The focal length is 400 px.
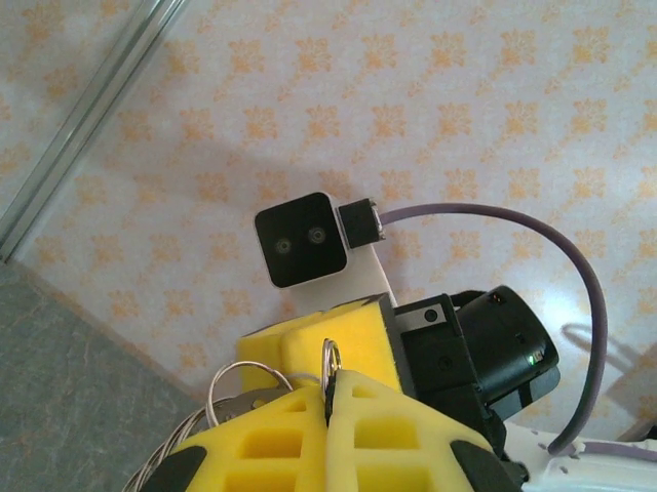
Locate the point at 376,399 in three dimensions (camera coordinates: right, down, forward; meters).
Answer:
(0.010, 0.029, 0.077)

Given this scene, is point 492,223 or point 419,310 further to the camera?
point 492,223

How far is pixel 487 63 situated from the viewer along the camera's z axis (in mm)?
563

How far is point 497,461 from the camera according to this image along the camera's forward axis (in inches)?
2.28

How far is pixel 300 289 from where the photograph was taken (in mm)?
212

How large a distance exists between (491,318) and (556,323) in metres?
0.498

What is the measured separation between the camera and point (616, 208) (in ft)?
1.974

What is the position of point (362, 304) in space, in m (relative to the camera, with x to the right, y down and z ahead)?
(0.013, 0.019, 0.135)

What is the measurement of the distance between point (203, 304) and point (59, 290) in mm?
243

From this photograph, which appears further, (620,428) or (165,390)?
(620,428)

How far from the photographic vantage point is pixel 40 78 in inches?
18.93

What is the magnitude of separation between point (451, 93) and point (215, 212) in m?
0.391

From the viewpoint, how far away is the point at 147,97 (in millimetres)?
589

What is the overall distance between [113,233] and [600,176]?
2.457 feet

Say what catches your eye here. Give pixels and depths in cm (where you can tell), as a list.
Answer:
- thin purple cable (472, 207)
- green light (531, 358): 22.9 cm
- white bracket (356, 278): 20.4 cm

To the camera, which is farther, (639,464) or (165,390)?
(165,390)

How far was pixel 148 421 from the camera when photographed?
554 mm

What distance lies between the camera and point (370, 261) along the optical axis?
203 millimetres
